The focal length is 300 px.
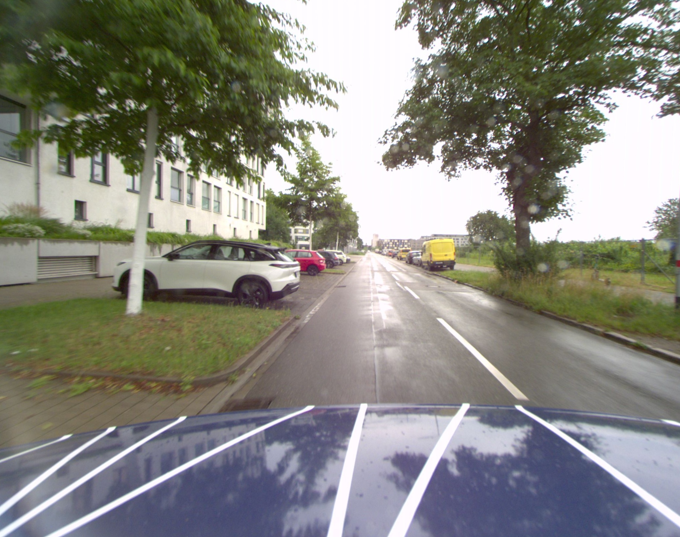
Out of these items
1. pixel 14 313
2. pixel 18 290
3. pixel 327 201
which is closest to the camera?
pixel 14 313

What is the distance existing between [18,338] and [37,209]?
426 inches

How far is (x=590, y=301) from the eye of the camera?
7.31 m

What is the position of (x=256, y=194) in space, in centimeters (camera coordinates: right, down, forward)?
(-928, -851, 3508)

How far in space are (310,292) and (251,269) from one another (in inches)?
177

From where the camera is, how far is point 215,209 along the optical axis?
2694 centimetres

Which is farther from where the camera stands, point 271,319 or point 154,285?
point 154,285

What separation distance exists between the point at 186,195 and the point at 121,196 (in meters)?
5.68

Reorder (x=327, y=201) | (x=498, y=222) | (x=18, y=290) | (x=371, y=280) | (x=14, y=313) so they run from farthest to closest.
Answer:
(x=498, y=222) → (x=327, y=201) → (x=371, y=280) → (x=18, y=290) → (x=14, y=313)

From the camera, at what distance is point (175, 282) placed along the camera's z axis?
7591 millimetres

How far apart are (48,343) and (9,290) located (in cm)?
682

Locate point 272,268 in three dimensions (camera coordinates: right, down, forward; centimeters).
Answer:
(-160, 0, 755)

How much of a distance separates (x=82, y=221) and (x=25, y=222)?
3.90 metres

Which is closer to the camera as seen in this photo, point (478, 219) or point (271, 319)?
point (271, 319)

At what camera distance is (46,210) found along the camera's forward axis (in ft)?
42.9

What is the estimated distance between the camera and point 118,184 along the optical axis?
644 inches

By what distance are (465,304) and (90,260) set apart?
13.1 metres

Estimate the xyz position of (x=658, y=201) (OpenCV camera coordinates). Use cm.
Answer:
(7282, -1510, 6201)

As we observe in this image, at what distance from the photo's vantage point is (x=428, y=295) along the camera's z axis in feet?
33.3

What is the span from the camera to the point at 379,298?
9428mm

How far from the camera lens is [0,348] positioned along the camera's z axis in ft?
15.1

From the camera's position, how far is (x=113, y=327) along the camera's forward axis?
545 centimetres

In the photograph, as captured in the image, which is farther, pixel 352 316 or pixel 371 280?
pixel 371 280
